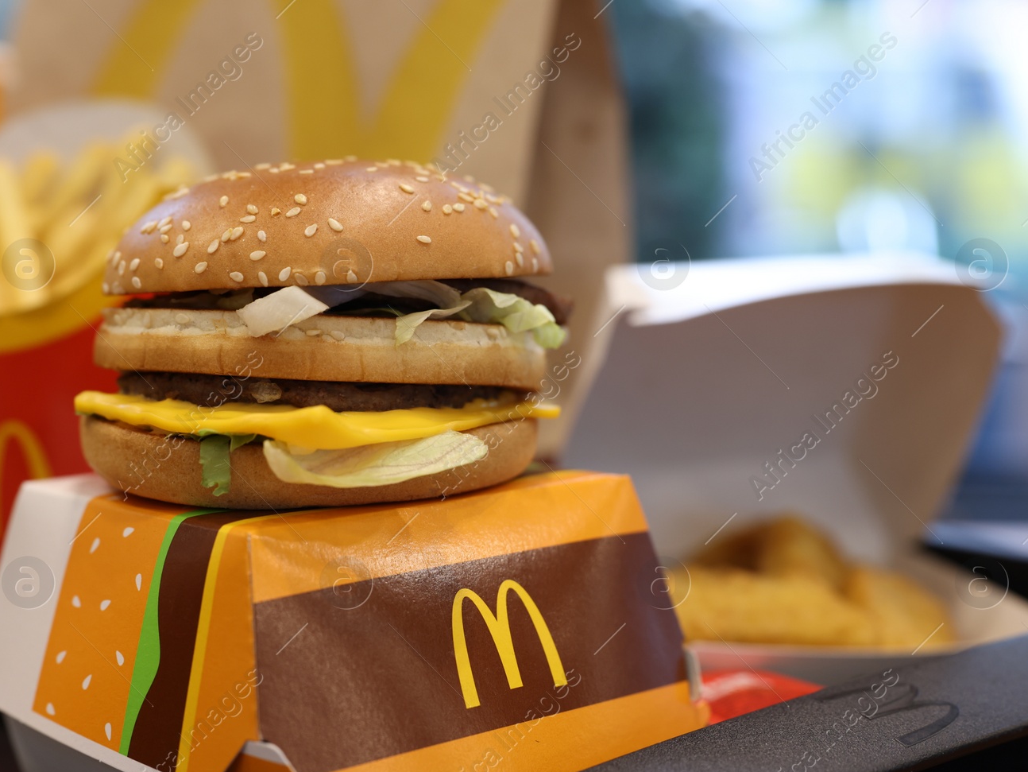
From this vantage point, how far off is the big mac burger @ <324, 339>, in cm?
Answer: 28.7 cm or so.
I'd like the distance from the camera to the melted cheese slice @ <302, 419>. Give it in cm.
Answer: Roughly 27.5 cm from the viewpoint.
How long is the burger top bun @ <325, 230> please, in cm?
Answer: Roughly 8.7 cm.
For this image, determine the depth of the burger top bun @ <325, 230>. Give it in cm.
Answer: Depth: 28.6 cm.
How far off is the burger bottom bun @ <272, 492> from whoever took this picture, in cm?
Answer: Its depth is about 28.8 cm.
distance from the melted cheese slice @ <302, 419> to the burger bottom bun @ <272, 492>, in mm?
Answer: The distance is about 21 mm.
